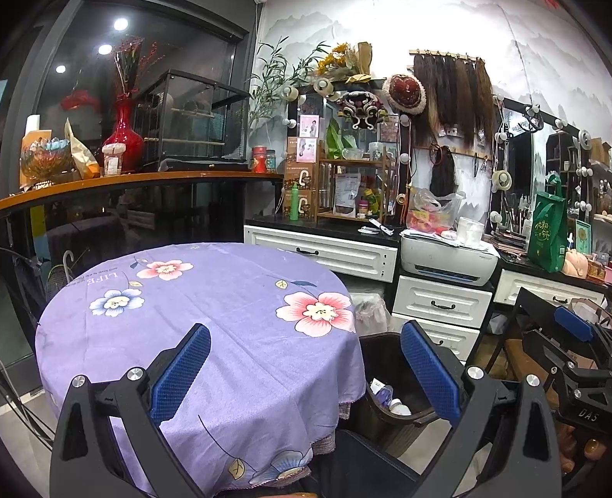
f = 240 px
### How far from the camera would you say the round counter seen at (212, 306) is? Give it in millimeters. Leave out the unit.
425

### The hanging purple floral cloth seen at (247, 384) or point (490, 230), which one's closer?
hanging purple floral cloth seen at (247, 384)

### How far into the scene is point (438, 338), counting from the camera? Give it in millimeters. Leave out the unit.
881

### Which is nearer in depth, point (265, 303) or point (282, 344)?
point (282, 344)

